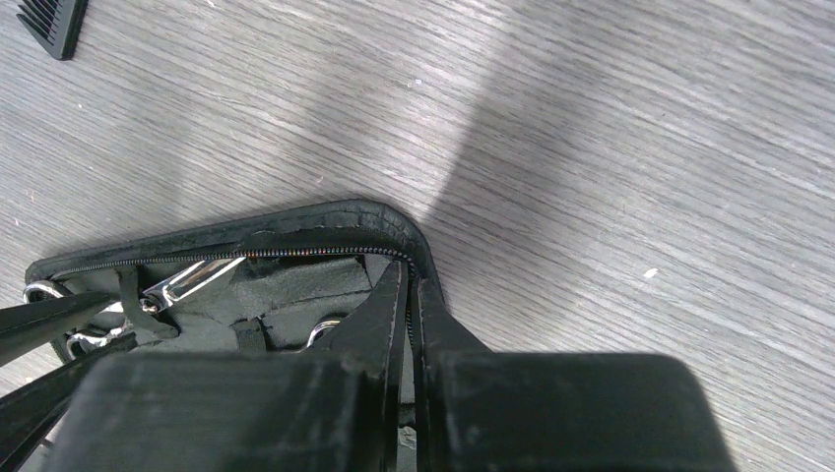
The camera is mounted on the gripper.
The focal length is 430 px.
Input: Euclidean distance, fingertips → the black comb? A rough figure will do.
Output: 16 centimeters
